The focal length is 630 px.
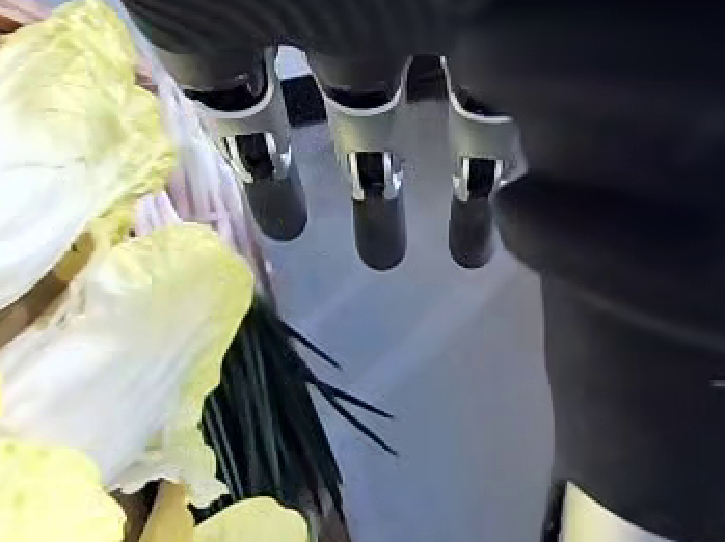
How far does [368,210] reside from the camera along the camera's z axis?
0.194m

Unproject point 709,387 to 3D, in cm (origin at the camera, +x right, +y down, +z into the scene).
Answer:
(3.3, 1.1, 5.5)

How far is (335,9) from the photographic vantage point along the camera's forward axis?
0.278ft

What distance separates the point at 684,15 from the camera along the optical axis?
0.046 meters

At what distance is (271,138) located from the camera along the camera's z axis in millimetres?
166

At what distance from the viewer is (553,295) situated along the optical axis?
0.067 meters

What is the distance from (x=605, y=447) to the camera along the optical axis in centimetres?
6.6

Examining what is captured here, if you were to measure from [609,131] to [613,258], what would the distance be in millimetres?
11

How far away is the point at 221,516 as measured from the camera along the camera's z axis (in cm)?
31.9

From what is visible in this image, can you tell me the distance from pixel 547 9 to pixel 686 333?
1.22 inches

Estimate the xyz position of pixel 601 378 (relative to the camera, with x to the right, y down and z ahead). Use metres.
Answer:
(0.025, 0.011, 0.063)

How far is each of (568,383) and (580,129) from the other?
0.030 m

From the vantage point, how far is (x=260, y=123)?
15.9cm

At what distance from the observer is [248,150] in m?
0.167

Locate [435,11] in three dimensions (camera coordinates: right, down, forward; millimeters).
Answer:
(9, -30, 75)

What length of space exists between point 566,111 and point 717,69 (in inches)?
0.53

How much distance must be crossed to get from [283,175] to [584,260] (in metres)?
0.130
